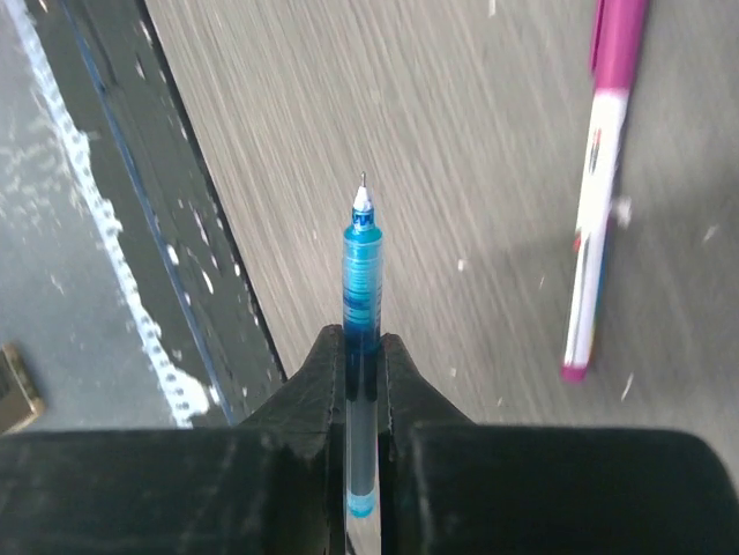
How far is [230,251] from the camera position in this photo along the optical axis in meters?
0.286

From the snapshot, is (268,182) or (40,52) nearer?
(268,182)

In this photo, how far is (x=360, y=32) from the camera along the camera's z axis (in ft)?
0.671

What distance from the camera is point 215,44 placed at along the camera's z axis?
0.251 m

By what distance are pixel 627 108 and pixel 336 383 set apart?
0.426 ft

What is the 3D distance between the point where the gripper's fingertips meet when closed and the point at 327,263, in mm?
103

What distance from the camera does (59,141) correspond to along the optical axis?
0.353m

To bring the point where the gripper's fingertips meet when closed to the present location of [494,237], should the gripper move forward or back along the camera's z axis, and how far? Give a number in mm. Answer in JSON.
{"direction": "forward", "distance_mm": 46}

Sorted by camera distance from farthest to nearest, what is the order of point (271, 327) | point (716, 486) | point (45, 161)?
point (45, 161)
point (271, 327)
point (716, 486)

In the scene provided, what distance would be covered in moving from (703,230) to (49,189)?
418 millimetres

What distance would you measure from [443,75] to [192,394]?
26.6cm

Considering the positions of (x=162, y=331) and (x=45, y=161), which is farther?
(x=45, y=161)

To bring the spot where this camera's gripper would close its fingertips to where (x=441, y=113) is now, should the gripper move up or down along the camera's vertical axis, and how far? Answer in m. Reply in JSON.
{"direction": "up", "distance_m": 0.083}

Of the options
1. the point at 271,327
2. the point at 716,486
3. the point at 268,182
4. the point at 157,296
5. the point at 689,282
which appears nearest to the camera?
the point at 716,486

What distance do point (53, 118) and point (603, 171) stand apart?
359 mm

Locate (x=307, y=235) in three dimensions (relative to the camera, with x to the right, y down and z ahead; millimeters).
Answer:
(-31, -21, 249)

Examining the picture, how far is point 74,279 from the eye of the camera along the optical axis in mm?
395

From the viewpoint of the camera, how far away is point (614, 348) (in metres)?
0.180

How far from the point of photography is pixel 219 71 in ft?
0.833

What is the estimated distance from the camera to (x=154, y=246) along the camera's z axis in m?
0.321

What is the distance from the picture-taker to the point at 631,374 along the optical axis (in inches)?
7.02

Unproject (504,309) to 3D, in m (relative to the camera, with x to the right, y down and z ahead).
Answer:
(0.054, 0.013, 0.200)

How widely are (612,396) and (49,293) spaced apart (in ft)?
1.448

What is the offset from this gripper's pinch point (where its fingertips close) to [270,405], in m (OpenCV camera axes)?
(-0.016, 0.003, -0.060)

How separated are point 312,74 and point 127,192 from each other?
16.7cm

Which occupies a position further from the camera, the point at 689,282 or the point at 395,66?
the point at 395,66

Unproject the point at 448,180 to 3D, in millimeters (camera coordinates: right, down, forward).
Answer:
(32, -38, 199)
